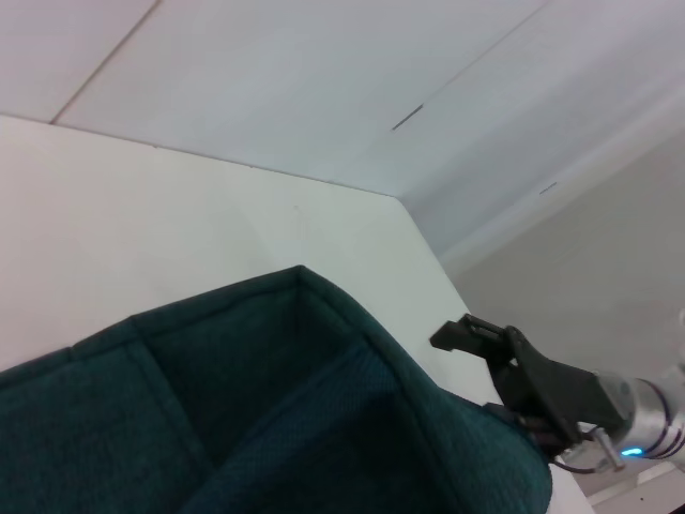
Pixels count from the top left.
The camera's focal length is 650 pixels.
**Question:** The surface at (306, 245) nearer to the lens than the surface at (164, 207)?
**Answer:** Nope

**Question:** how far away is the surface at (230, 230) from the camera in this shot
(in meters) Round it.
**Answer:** Approximately 0.57 m.

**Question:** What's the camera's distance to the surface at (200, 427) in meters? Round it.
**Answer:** About 0.37 m from the camera.

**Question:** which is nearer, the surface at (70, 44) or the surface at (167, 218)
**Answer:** The surface at (70, 44), it seems.

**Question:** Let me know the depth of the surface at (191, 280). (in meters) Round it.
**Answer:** I'd say 0.48 m.

